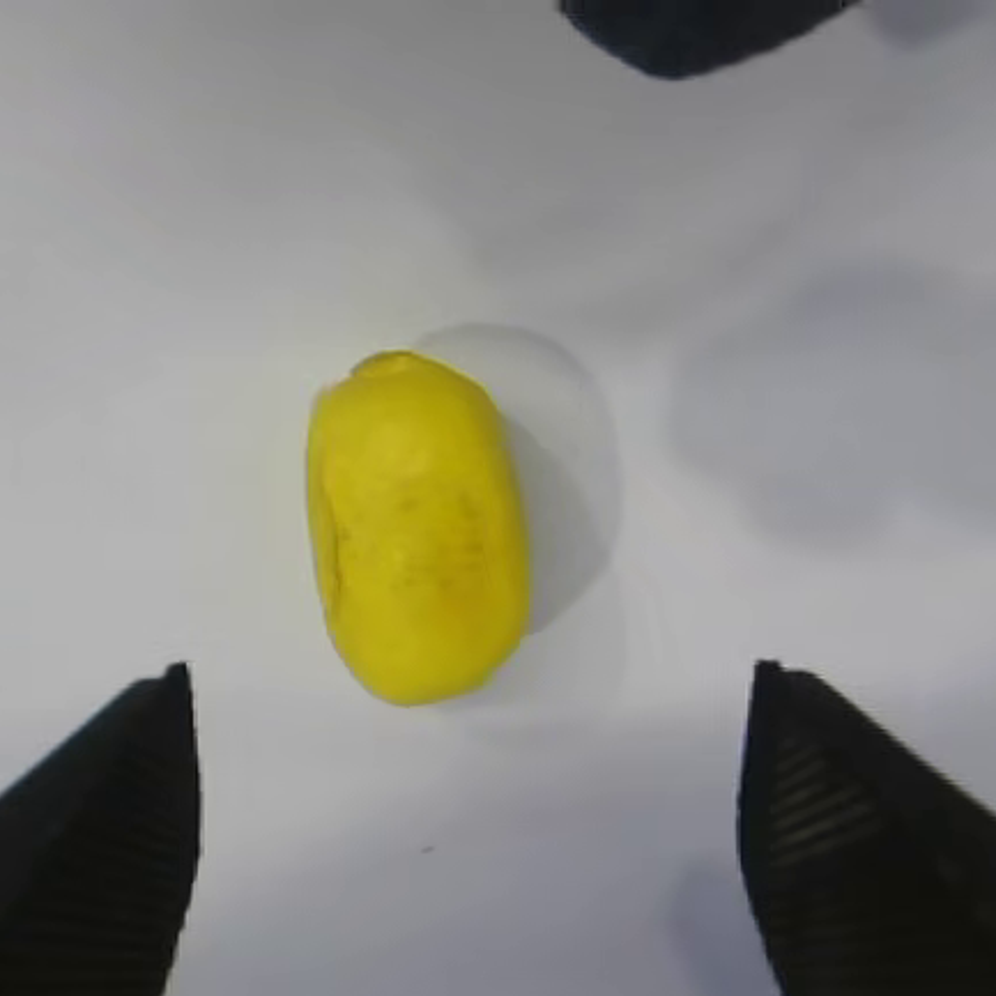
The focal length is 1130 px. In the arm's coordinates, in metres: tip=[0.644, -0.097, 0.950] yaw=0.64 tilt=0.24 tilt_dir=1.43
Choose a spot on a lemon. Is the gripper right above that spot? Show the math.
Lemon: pixel (419, 532)
Where the gripper would land: (381, 536)
Error right in the picture ≈ 0.006 m
Error up in the picture ≈ 0.000 m
Picture right, in the arm's axes = (cos(yaw), sin(yaw)) = (cos(0.64), sin(0.64)) = (0.802, 0.597)
Picture up, in the arm's axes = (-sin(yaw), cos(yaw)) = (-0.597, 0.802)
Move = error right × picture right + error up × picture up = 0.006 × (0.802, 0.597) + 0.000 × (-0.597, 0.802) = (0.005, 0.004) m
Target = tip + move = (0.644, -0.097) + (0.005, 0.004) = (0.649, -0.093) m
Length of the move = √(0.005² + 0.004²) = 0.006 m
Lined up (within 0.02 m)? 0.006 < 0.02, so yes
